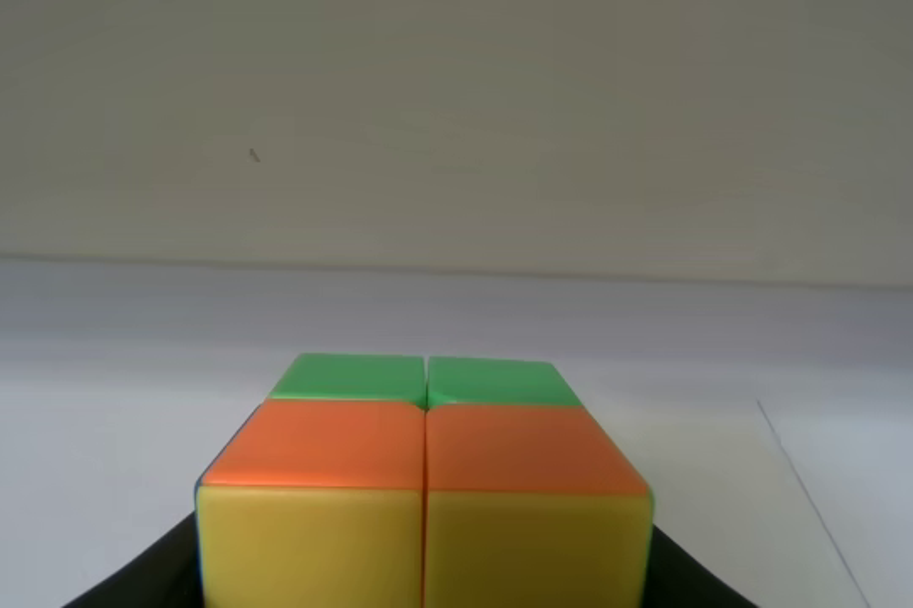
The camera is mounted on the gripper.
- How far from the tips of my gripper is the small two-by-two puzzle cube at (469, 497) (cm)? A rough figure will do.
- 4 cm.
